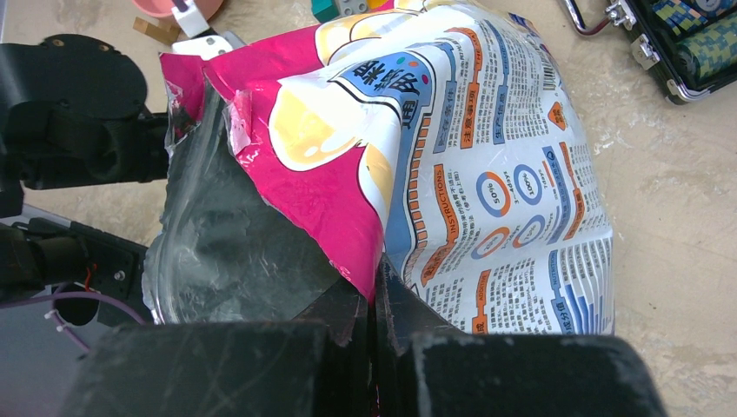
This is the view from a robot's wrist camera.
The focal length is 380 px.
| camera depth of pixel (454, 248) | 18 centimetres |
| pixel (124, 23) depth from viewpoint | 51 centimetres |
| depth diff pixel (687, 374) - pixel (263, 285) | 22 centimetres |
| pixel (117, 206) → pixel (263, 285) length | 50 centimetres |
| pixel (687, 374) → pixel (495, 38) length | 39 centimetres |
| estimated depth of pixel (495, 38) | 20 centimetres |
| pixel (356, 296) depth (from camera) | 10 centimetres |
